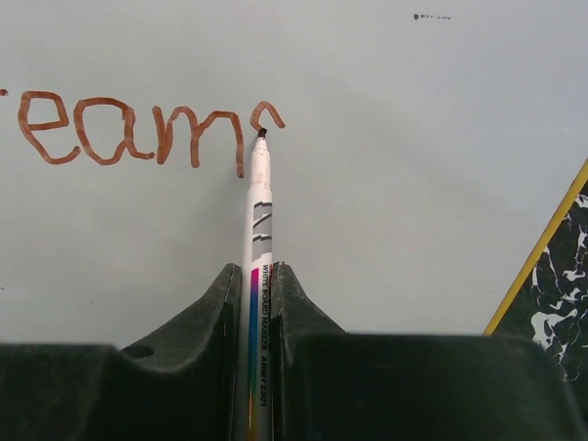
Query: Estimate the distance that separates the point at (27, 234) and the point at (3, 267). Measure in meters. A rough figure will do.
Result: 0.03 metres
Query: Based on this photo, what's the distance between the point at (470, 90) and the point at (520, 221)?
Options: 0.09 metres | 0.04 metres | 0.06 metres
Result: 0.09 metres
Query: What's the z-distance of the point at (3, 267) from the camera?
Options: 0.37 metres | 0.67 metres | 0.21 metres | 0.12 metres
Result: 0.21 metres
